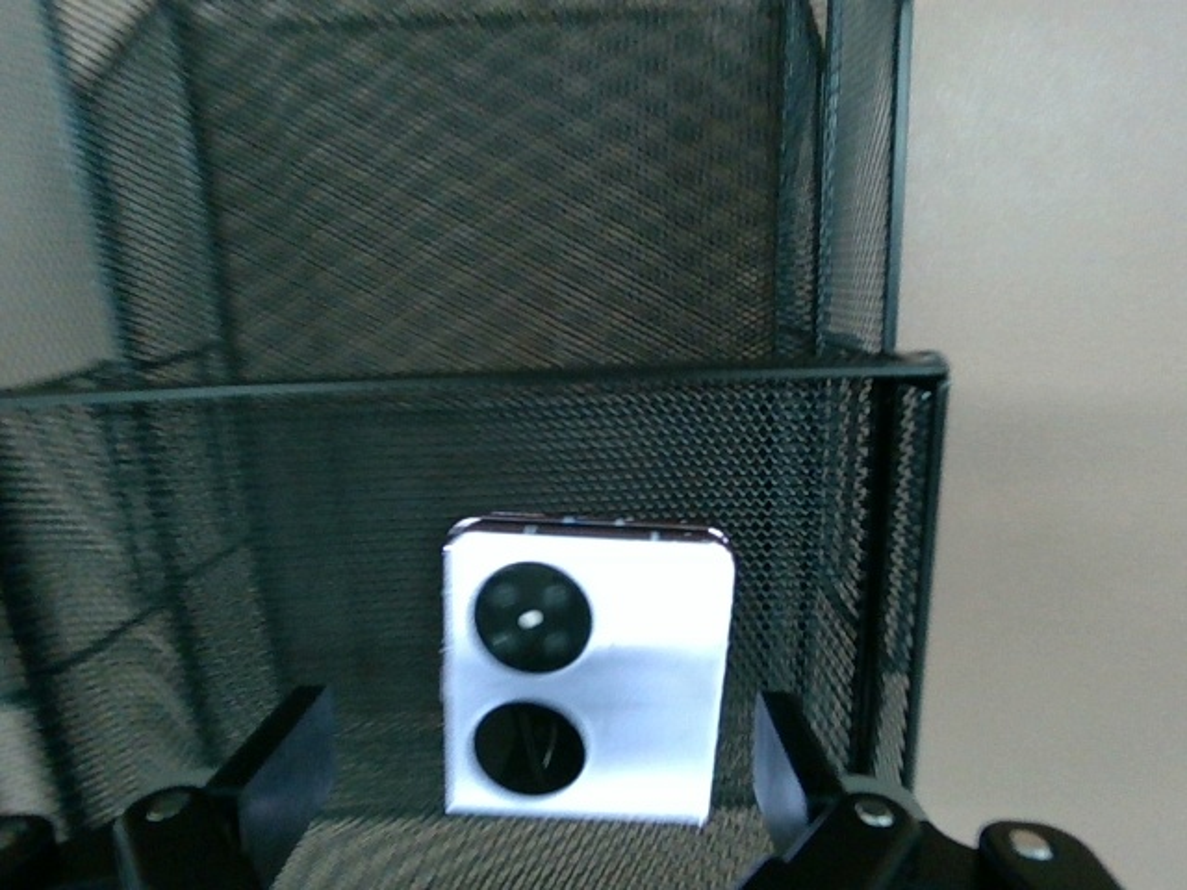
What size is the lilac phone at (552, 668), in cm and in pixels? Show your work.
Actual size: about 7.6 cm
Endpoints: (443, 663), (724, 676)
Size in the image = sqrt((724 - 443)^2 + (676 - 663)^2) = 281 px
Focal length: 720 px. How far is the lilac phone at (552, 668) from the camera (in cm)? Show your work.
Distance from the camera = focal length * actual size / size in the image = 720 * 7.6 / 281 = 19.5 cm
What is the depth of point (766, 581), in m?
0.33
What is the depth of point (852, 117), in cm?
20.4
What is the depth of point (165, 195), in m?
0.27
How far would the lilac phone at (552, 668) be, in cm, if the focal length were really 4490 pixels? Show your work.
Distance from the camera = focal length * actual size / size in the image = 4490 * 7.6 / 281 = 121.4 cm
